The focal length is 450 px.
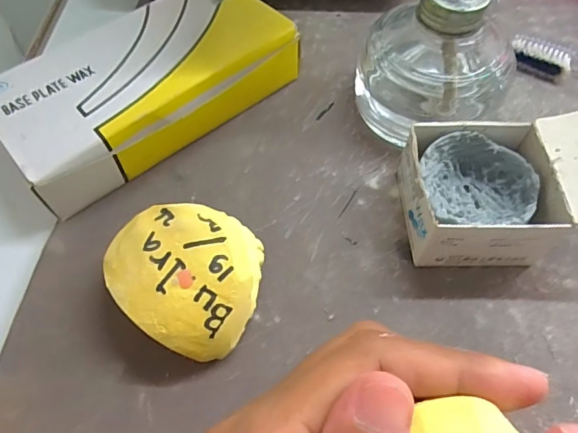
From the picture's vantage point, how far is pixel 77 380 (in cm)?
17.7

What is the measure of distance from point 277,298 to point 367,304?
0.128ft

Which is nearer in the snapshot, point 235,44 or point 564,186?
point 564,186

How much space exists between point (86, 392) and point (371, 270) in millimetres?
126

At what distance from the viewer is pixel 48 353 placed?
0.182 m

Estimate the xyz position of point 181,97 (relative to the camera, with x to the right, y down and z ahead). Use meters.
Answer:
(-0.051, -0.057, 0.216)

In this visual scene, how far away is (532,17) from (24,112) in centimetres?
30.2

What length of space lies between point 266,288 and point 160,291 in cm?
5.0

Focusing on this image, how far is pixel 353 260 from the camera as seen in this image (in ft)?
0.675

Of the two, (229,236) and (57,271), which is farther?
(57,271)

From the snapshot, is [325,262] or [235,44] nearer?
[325,262]

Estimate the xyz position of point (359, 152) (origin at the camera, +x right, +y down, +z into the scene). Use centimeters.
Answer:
(3.7, -3.4, 23.8)

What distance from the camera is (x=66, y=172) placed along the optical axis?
7.78 inches

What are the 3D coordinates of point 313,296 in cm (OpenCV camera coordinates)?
(1.1, 3.5, 19.7)

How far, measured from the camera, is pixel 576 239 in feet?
0.690

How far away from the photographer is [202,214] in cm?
17.8

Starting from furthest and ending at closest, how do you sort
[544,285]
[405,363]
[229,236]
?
[544,285] > [229,236] > [405,363]

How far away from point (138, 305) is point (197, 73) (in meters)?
0.116

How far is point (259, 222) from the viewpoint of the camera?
0.215 m

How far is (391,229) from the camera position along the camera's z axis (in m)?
0.214

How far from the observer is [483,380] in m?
0.113

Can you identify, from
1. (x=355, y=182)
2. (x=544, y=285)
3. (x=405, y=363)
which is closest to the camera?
(x=405, y=363)

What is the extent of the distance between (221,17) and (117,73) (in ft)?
0.207
